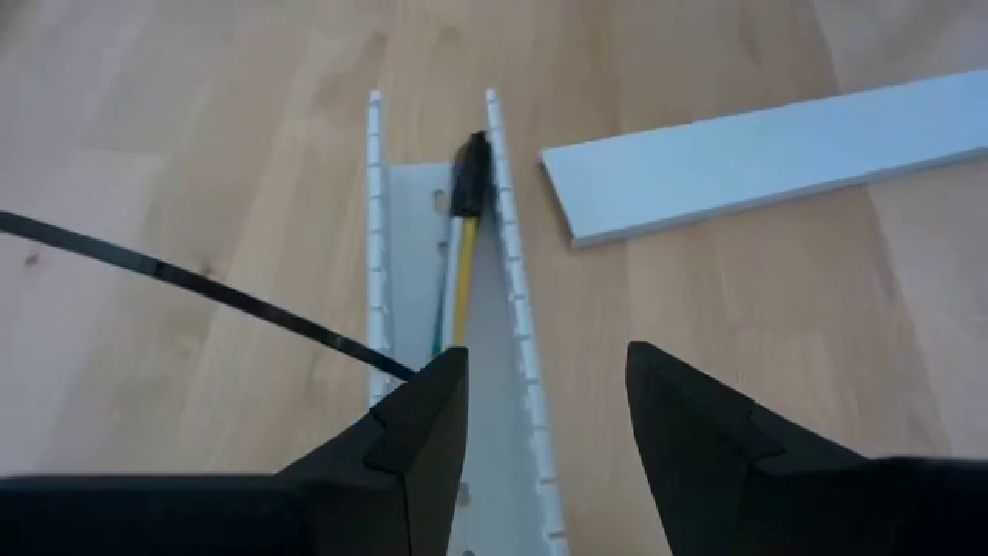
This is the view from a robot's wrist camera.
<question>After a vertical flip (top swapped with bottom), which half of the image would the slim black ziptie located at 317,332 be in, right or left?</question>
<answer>Left.</answer>
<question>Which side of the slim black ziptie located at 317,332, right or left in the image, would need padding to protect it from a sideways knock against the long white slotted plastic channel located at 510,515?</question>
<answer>Right.</answer>
